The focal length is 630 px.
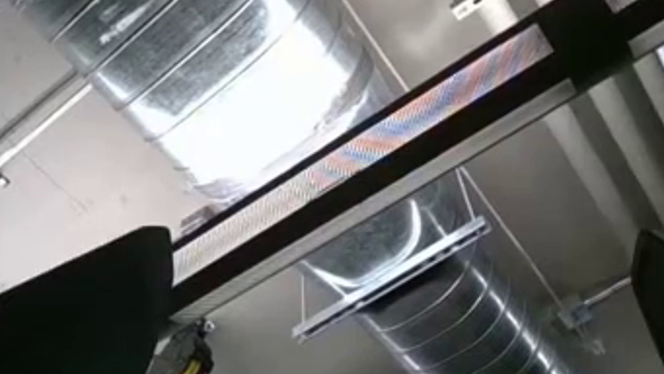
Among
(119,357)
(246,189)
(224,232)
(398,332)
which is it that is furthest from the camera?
(398,332)

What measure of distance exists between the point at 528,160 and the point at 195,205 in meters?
1.178

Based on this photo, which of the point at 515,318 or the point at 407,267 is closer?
the point at 407,267

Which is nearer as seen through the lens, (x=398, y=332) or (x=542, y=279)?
(x=398, y=332)

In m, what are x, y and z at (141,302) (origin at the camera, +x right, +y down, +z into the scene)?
(-0.028, 0.017, 0.096)

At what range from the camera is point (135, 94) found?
1.533m

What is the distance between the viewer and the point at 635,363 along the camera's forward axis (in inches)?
96.31

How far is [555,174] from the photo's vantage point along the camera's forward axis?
229.3cm

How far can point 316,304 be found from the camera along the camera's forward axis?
1930 mm

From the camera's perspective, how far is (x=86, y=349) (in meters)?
0.082

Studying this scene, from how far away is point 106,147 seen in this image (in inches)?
79.45

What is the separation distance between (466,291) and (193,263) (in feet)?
2.690

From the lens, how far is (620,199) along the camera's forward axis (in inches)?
92.49

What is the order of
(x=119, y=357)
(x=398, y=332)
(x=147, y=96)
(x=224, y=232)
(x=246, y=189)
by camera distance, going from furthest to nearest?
(x=398, y=332) → (x=246, y=189) → (x=147, y=96) → (x=224, y=232) → (x=119, y=357)

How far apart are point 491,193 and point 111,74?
1.411 metres

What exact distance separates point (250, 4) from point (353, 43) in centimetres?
31.7

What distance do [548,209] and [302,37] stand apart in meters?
1.320

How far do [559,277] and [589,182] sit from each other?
45.3 centimetres

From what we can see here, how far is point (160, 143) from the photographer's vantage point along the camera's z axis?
1.649 metres

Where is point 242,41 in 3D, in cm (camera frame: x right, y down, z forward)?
(-20.6, -33.7, 145.5)

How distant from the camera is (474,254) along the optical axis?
185.4 cm

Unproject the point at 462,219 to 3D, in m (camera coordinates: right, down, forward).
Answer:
(0.380, 0.092, 1.844)

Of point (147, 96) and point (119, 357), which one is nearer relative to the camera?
point (119, 357)
